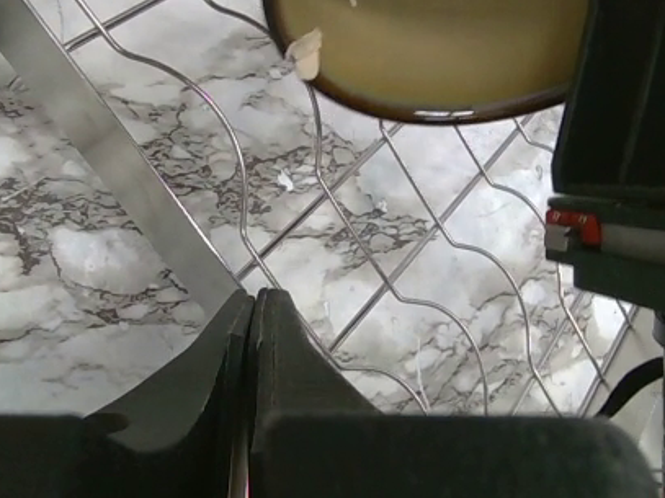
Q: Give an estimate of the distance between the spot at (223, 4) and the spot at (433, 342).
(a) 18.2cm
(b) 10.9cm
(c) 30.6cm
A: (a)
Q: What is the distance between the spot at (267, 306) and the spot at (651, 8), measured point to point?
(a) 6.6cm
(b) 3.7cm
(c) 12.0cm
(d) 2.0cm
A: (c)
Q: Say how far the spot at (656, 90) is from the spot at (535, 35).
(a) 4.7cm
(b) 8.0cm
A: (a)
